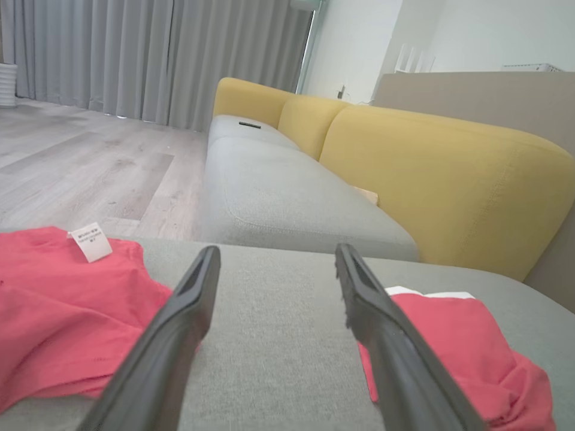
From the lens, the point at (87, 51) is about 118.9 in away.
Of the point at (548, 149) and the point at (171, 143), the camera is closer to the point at (548, 149).
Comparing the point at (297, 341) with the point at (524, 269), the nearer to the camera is the point at (297, 341).
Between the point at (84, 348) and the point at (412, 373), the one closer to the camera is the point at (412, 373).
